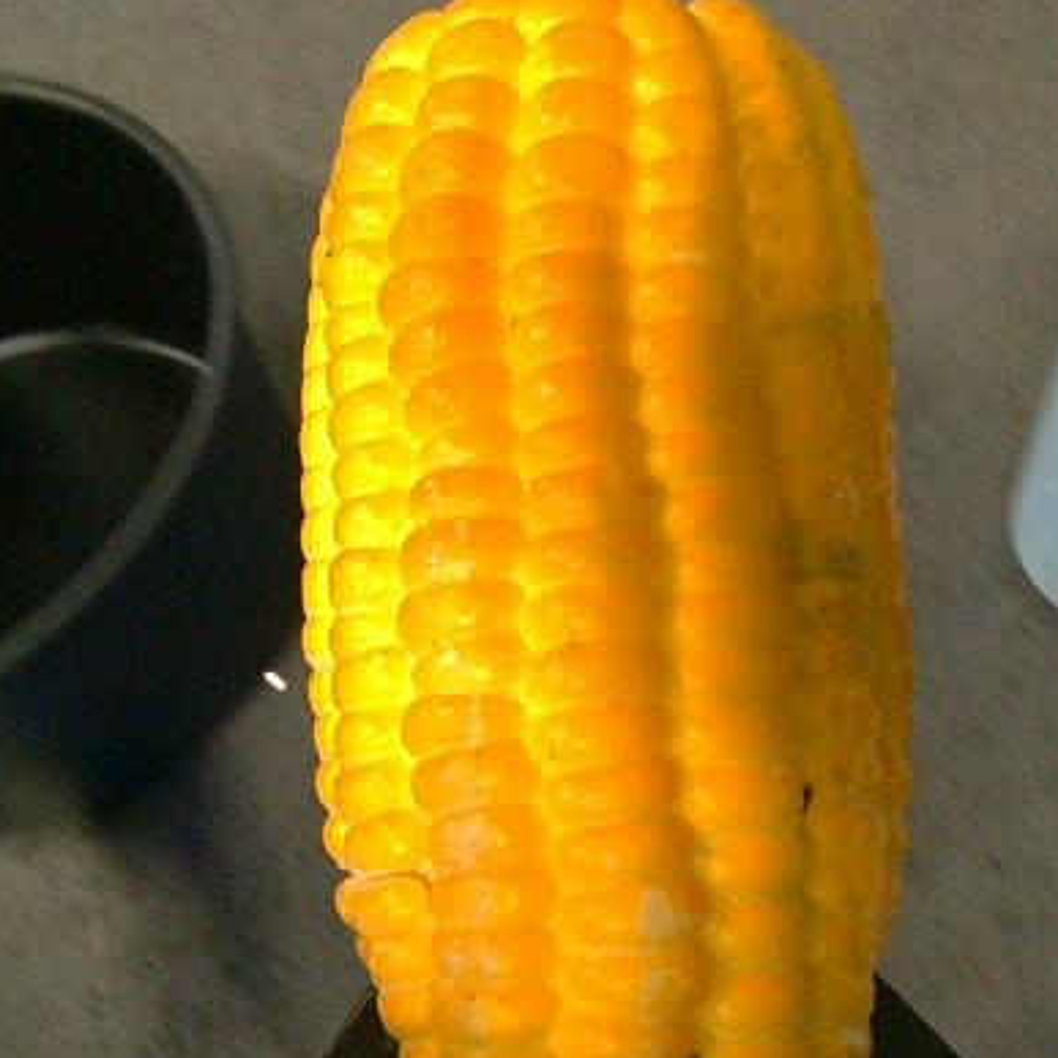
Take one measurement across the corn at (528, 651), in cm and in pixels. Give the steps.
Actual span ≈ 4.4 cm
Edges: (307, 655), (909, 646)
Span in the image = √((909 − 307)² + (655 − 646)²) = 602 px
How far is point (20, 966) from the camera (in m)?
0.254
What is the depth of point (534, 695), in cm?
6.9
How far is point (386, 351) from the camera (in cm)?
7.8
